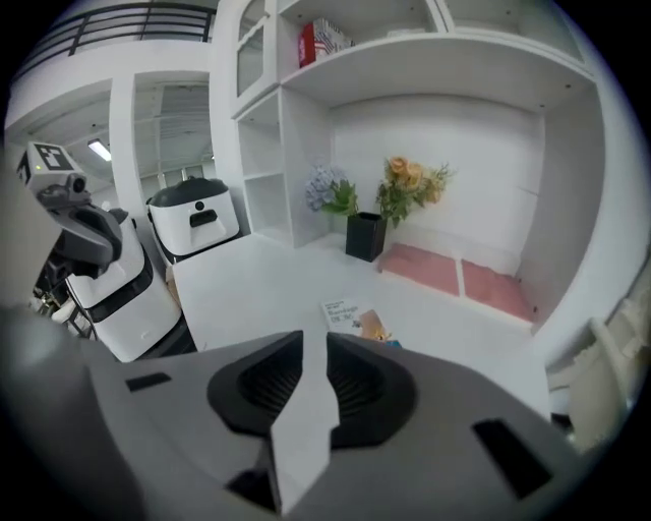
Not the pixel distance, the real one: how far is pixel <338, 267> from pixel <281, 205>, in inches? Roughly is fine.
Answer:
I get 20 in.
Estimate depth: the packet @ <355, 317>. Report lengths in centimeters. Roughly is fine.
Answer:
Around 25 cm.
